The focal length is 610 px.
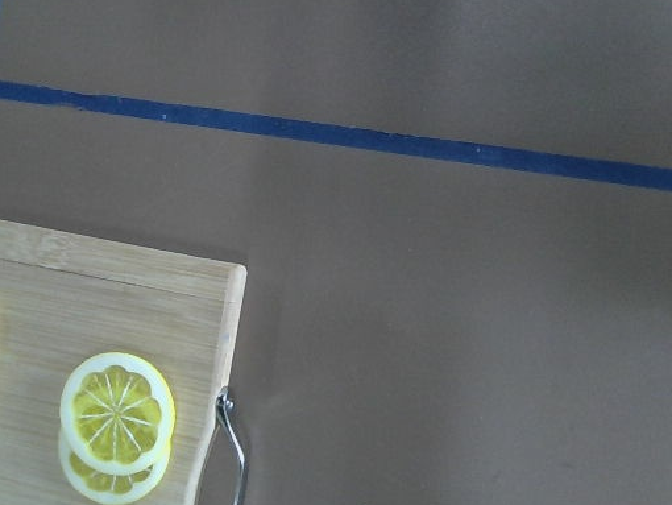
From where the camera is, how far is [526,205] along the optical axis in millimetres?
294

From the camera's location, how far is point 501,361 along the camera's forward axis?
0.973ft

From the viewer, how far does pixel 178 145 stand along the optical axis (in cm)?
31.7

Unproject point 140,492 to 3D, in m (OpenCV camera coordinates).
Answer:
(-0.096, 0.118, 0.299)

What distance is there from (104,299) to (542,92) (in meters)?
0.238

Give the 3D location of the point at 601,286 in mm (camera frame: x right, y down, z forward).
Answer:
(124, 16, 290)

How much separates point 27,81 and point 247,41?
127 millimetres

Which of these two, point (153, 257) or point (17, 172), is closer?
point (153, 257)

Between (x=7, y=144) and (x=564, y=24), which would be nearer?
(x=564, y=24)

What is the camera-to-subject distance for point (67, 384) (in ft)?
0.983

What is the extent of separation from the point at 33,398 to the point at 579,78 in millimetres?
313

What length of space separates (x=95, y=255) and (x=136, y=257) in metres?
0.022

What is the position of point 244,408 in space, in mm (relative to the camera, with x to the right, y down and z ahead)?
(-47, 80, 313)

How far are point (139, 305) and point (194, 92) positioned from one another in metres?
0.114

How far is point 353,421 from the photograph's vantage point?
0.306 meters

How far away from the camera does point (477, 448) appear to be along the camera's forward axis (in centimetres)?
29.8

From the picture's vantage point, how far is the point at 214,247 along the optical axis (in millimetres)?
315

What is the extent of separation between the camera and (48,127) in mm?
327

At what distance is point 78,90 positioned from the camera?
325 mm

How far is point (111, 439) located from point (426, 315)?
16.5 centimetres
